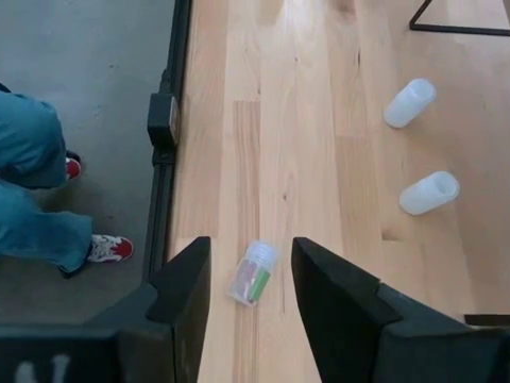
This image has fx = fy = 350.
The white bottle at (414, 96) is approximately 34mm in width.
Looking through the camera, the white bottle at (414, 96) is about 388mm away.
